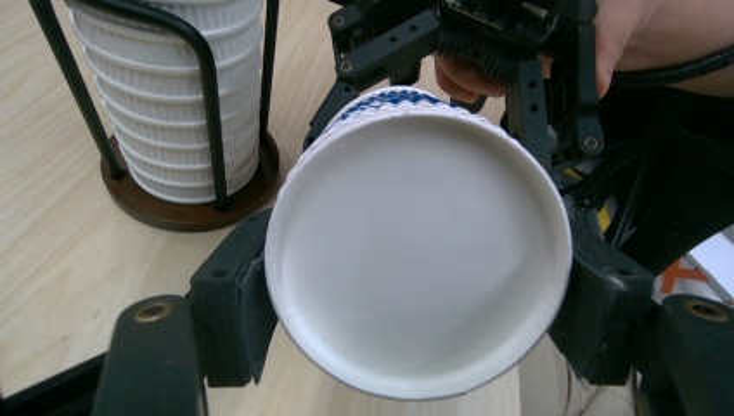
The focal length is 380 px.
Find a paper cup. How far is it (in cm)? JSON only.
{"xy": [419, 241], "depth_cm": 7.7}
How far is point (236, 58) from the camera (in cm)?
16.8
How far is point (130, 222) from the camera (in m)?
0.218
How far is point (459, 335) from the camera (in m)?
0.080
